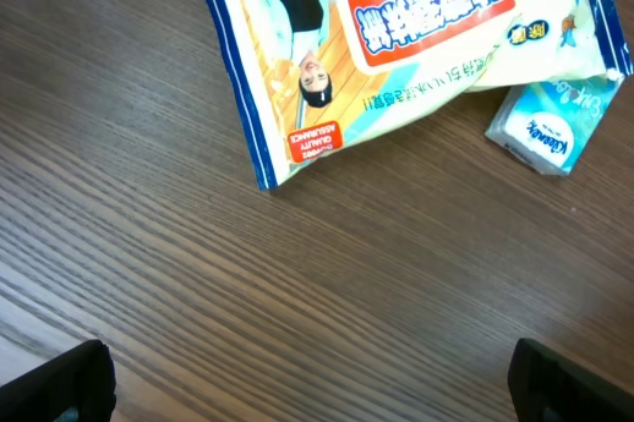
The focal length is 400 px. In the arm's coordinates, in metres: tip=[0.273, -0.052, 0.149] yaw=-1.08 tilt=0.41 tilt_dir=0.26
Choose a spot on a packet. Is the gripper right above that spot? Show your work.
Packet: pixel (348, 66)
Spot straight below the gripper: (285, 258)
Gap right in the image ≈ 0.031 m
Gap up in the image ≈ 0.108 m
Image right, in the arm's axes = (cos(yaw), sin(yaw)) = (cos(-1.08), sin(-1.08)) = (0.471, -0.882)
Image up, in the arm's axes = (-sin(yaw), cos(yaw)) = (0.882, 0.471)
Move = gap right * image right + gap up * image up = 0.031 * (0.471, -0.882) + 0.108 * (0.882, 0.471) = (0.110, 0.024) m
Goal = tip + move = (0.273, -0.052) + (0.110, 0.024) = (0.383, -0.028) m
Distance to move = sqrt(0.110^2 + 0.024^2) = 0.113 m
Lined up (within 0.02 m)? 0.113 >= 0.02, so no
